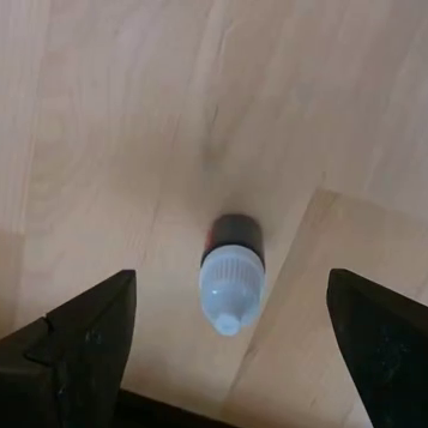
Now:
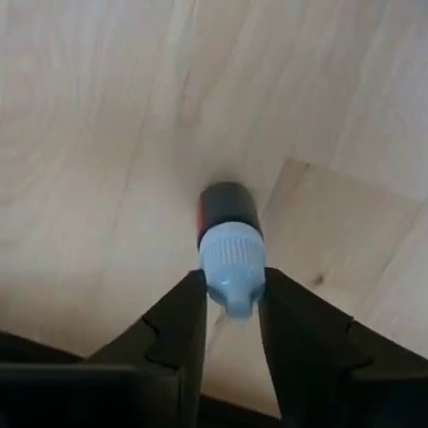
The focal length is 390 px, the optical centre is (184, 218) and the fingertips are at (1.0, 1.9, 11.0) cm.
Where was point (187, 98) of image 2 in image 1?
[214, 132]
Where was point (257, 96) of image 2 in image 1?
[283, 128]
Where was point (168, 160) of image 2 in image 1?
[195, 192]
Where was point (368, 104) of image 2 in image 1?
[397, 134]
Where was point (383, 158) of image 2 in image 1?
[413, 186]
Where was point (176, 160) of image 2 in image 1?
[204, 192]
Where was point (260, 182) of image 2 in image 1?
[286, 214]
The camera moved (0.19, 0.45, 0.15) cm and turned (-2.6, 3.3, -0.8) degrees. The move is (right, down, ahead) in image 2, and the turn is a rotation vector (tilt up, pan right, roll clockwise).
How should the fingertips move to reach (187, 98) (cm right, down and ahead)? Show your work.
In image 1: (214, 132)
Lens distortion: small
Corrected for the turn = (214, 132) rotated by (2.6, -3.3, 0.8) degrees = (193, 114)
Disparity in y = 114 - 98 = 16 px
Pixels from centre = 114 - 218 = -104 px
Depth = (focal length * move down - pixels from centre * move ahead) / disparity = (390 * 0.45 - (-104) * 0.15) / 16 = (175.5 - (-15.6)) / 16 = 191.1 / 16 = 11.9 cm
Right of the camera = (x - centre x) * depth / focal length = (187 - 184) * 11.9 / 390 = 0.1 cm
Down from the camera = (y - centre y) * depth / focal length = (98 - 218) * 11.9 / 390 = -3.7 cm
Offset = (right, down, depth) - fingertips = (0.1, -3.7, 11.9) - (1.0, 1.9, 11.0) = (-0.9, -5.6, 0.9) cm
Would closing now pinch that exact spot? no
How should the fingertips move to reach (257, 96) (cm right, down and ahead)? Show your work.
In image 1: (283, 128)
Lens distortion: small
Corrected for the turn = (283, 128) rotated by (2.6, -3.3, 0.8) degrees = (262, 112)
Disparity in y = 112 - 96 = 16 px
Pixels from centre = 112 - 218 = -106 px
Depth = (focal length * move down - pixels from centre * move ahead) / disparity = (390 * 0.45 - (-106) * 0.15) / 16 = (175.5 - (-15.9)) / 16 = 191.4 / 16 = 12.0 cm
Right of the camera = (x - centre x) * depth / focal length = (257 - 184) * 12.0 / 390 = 2.2 cm
Down from the camera = (y - centre y) * depth / focal length = (96 - 218) * 12.0 / 390 = -3.8 cm
Offset = (right, down, depth) - fingertips = (2.2, -3.8, 12.0) - (1.0, 1.9, 11.0) = (1.2, -5.7, 1.0) cm
Would closing now pinch that exact spot? no
